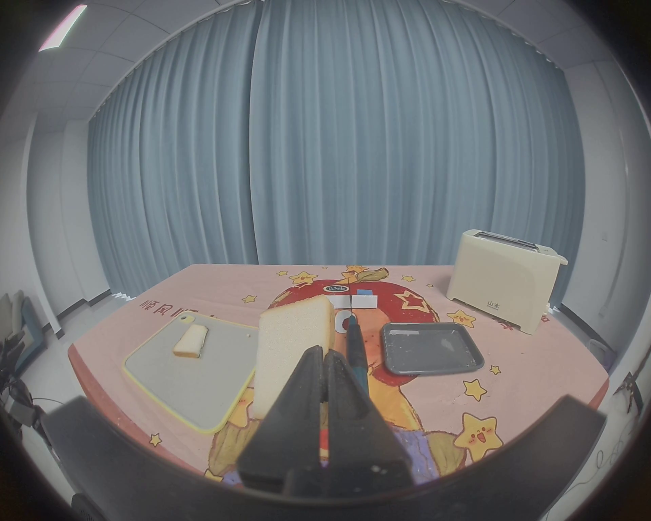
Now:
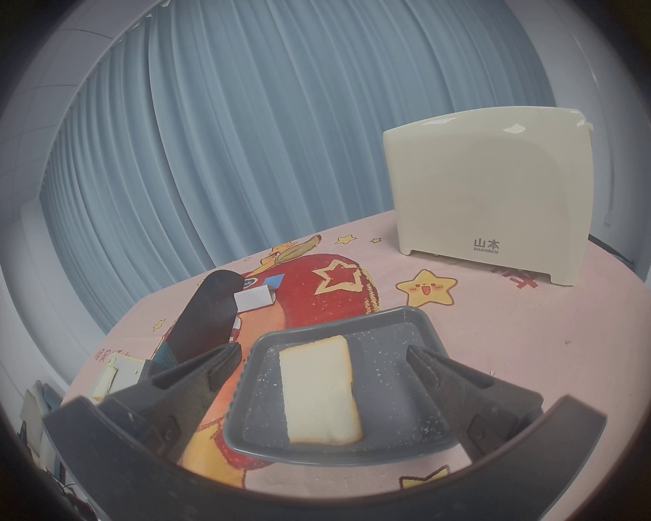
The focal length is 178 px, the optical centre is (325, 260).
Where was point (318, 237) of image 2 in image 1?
[385, 270]
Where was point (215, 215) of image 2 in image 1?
[274, 214]
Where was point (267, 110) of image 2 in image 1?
[351, 144]
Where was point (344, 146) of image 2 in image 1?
[402, 196]
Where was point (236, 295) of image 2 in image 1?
[353, 297]
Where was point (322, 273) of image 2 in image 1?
[401, 297]
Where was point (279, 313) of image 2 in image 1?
[383, 314]
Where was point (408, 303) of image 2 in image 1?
[454, 323]
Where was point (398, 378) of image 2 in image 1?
[456, 347]
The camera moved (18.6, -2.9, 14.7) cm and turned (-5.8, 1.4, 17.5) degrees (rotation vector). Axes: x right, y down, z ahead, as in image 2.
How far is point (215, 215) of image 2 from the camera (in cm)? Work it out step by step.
Same point in image 1: (274, 214)
Lens distortion: too large to triangulate
Depth ~ 89.5 cm
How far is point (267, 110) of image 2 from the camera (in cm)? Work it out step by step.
Same point in image 1: (351, 144)
Lens distortion: too large to triangulate
Depth ~ 66.4 cm
